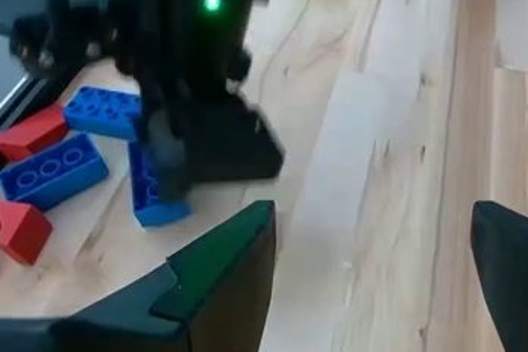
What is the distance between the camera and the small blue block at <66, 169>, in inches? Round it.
Approximately 14 inches

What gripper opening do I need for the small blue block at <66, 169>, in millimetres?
Approximately 39 millimetres

